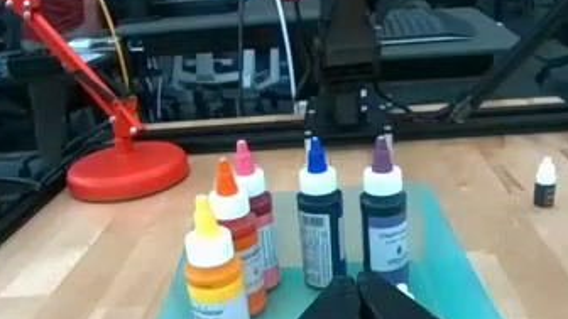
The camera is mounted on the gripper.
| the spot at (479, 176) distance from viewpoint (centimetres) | 60.6 |
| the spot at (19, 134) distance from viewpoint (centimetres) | 271.5 |
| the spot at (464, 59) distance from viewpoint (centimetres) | 94.2 |
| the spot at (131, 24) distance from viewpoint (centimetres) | 105.3 |
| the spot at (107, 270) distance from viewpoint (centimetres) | 49.1 |
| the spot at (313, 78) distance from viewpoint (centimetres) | 73.4 |
